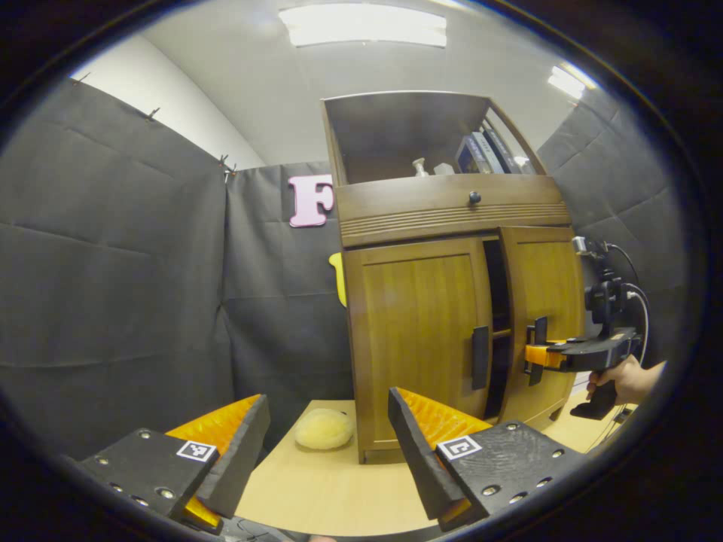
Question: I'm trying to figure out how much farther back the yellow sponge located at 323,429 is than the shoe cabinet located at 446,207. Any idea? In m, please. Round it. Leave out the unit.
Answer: 0.08

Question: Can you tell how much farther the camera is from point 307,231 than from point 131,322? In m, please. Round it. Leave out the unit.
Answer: 0.67

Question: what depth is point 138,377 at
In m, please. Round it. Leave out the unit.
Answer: 0.52

